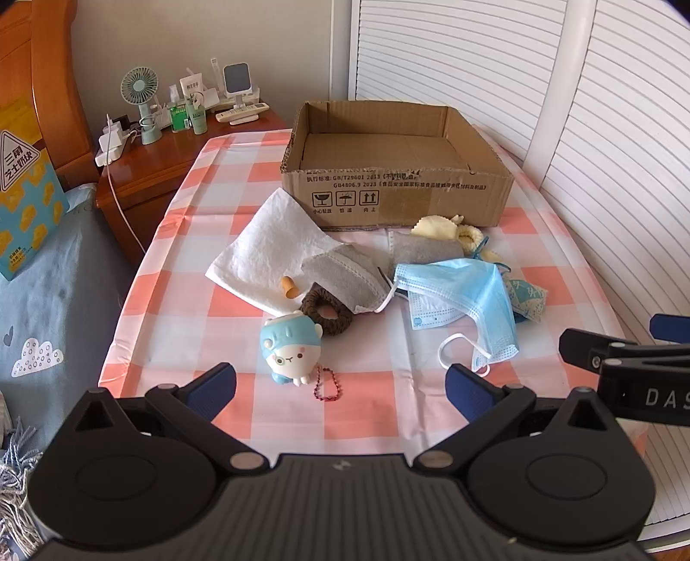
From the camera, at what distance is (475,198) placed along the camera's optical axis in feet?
1.057

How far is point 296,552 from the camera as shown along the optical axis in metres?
0.035

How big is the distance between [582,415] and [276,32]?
110.6 centimetres

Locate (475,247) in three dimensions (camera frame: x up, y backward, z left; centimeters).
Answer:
(4.5, -32.5, -14.3)

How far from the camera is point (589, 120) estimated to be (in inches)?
12.94

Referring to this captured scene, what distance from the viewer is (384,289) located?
0.921ft

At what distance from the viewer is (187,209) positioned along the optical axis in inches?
14.70

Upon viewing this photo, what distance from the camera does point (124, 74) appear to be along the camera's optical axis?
2.004ft

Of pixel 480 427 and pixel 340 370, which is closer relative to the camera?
pixel 480 427

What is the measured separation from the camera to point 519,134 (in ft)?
1.646

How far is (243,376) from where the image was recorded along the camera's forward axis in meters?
0.246

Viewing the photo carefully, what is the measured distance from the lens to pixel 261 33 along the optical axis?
73.3 cm

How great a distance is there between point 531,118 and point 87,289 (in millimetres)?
865

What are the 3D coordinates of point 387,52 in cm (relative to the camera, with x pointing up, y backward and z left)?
(66.7, -72.5, -12.7)

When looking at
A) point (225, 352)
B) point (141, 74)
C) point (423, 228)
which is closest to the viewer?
point (225, 352)

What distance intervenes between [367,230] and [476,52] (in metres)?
0.506

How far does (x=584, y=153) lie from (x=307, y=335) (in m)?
0.490

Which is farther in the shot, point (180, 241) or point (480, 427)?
point (180, 241)

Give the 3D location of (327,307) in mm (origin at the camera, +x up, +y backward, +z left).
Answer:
(-17, -287, 13)

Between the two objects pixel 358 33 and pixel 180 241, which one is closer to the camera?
pixel 180 241

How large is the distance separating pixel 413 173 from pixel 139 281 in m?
0.314

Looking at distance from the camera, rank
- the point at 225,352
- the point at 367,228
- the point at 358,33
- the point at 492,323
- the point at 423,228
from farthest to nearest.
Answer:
the point at 358,33, the point at 367,228, the point at 423,228, the point at 225,352, the point at 492,323

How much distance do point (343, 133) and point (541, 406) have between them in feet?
1.677
